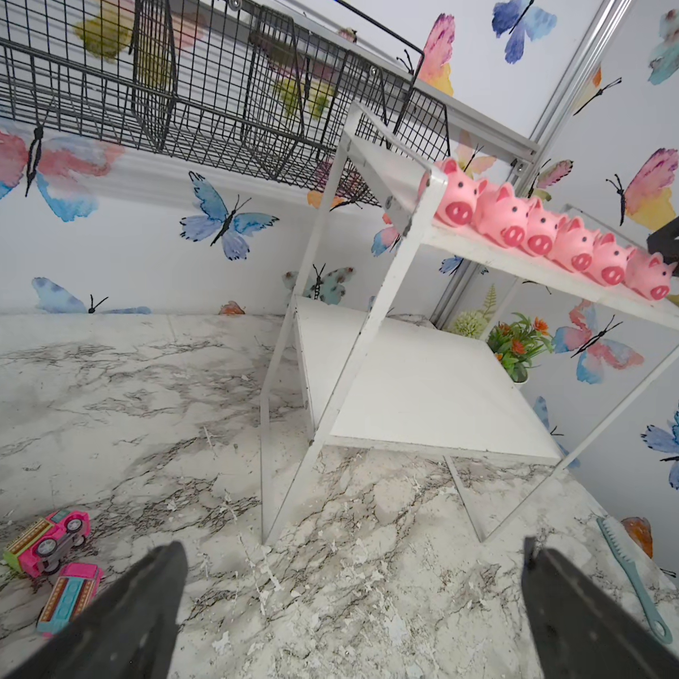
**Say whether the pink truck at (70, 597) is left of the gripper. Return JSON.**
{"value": true}

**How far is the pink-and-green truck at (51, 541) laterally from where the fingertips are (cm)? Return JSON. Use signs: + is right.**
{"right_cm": -24}

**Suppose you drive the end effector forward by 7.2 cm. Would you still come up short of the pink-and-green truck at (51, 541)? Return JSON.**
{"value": true}

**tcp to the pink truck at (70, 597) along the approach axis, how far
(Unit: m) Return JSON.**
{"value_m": 0.11}

